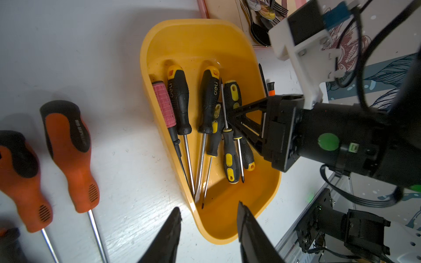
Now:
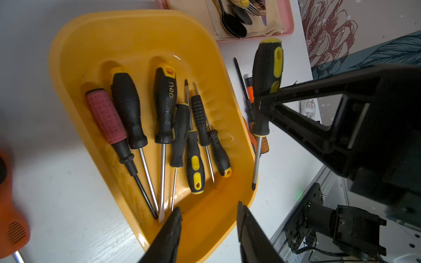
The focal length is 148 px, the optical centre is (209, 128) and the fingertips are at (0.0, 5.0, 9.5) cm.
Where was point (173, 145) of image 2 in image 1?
[211, 138]
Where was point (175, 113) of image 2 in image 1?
[215, 109]
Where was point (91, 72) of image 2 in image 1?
[154, 66]
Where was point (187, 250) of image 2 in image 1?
[219, 229]
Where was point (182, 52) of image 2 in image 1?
[222, 57]
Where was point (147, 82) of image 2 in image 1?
[197, 80]
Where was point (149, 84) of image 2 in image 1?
[198, 81]
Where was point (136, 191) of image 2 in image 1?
[181, 171]
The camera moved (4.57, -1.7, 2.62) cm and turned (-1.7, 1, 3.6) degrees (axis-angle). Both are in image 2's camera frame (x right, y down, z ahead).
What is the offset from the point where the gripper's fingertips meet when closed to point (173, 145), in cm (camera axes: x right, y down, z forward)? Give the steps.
Same point in image 1: (211, 138)
Lens distortion: small
Without the rotation = (211, 138) rotated by (1.7, -1, -3.6) degrees = (209, 134)
Parallax in x = 209 - 173 = 36 px
Pixels from centre = 209 - 209 = 0 px
Depth = (focal length * move right - pixels from centre * move ahead) / parallax = (148 * 4.57 - 0 * 2.62) / 36 = (676.36 - 0) / 36 = 676.36 / 36 = 18.8 cm
Right of the camera ~ -4.6 cm
Down from the camera ~ 2.0 cm
Offset = (right, down, depth) - fingertips = (-4.6, 2.0, 18.8) - (0.0, 5.0, 9.5) = (-4.6, -3.0, 9.3) cm
Between the fingers? no
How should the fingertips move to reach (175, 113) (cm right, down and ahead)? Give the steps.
Same point in image 1: (215, 109)
Lens distortion: small
Without the rotation = (215, 109) rotated by (1.7, -1, -3.6) degrees = (211, 104)
Parallax in x = 211 - 175 = 36 px
Pixels from centre = 211 - 209 = 2 px
Depth = (focal length * move right - pixels from centre * move ahead) / parallax = (148 * 4.57 - 2 * 2.62) / 36 = (676.36 - 5.24) / 36 = 671.12 / 36 = 18.6 cm
Right of the camera = (x - centre x) * depth / focal length = (175 - 209) * 18.6 / 148 = -4.3 cm
Down from the camera = (y - centre y) * depth / focal length = (113 - 128) * 18.6 / 148 = -1.9 cm
Offset = (right, down, depth) - fingertips = (-4.3, -1.9, 18.6) - (0.0, 5.0, 9.5) = (-4.3, -6.9, 9.1) cm
Between the fingers? no
